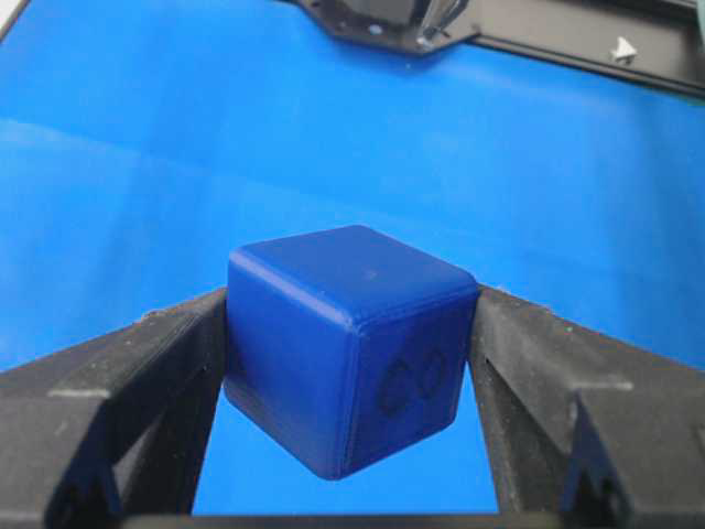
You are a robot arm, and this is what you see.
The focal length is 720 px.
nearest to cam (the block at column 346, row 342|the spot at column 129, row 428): the spot at column 129, row 428
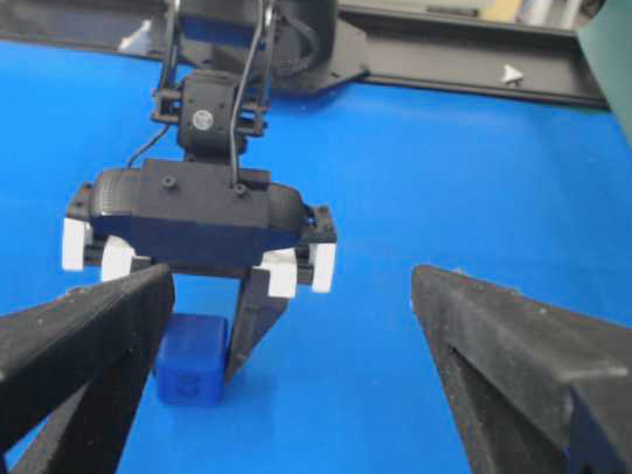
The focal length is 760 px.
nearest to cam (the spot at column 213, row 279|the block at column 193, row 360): the block at column 193, row 360
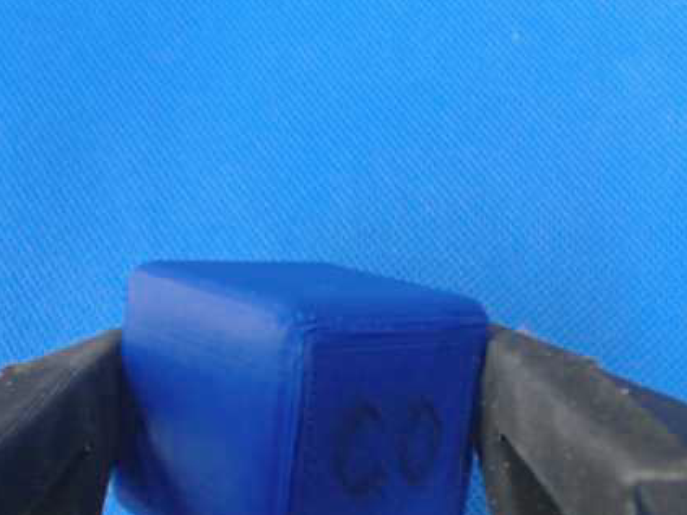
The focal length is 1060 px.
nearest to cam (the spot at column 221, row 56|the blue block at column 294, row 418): the blue block at column 294, row 418
